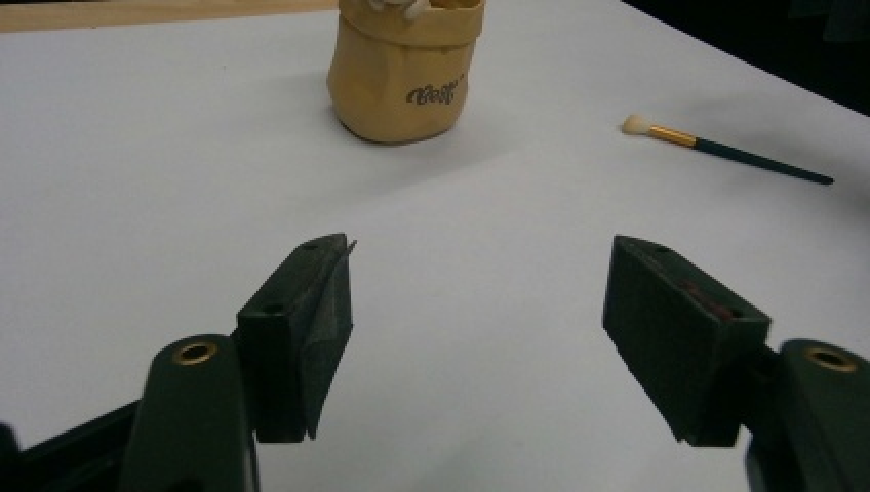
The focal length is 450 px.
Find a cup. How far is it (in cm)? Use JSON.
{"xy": [405, 70], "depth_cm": 23.2}
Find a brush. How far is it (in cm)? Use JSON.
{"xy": [719, 148], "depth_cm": 33.6}
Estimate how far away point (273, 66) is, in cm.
30.7
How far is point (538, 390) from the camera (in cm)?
17.0
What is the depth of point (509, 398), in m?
0.164
